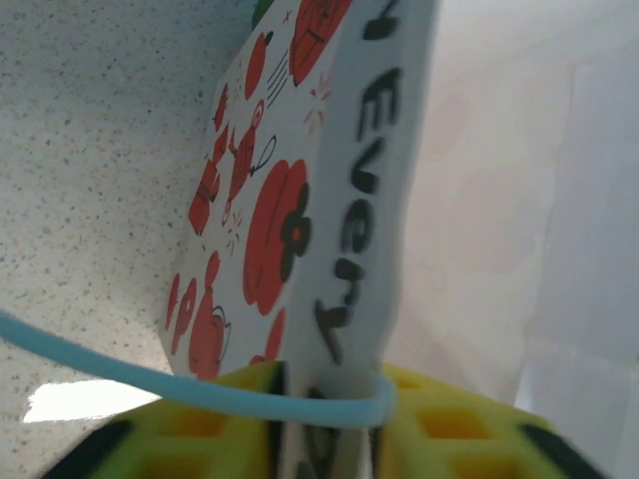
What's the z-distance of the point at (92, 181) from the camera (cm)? About 27.3 centimetres
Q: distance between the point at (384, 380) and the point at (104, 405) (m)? About 0.283 metres
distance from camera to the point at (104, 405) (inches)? About 11.0 inches
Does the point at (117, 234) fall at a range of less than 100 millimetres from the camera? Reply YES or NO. NO
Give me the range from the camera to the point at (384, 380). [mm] About 74 millimetres
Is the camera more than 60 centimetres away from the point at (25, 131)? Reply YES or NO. NO
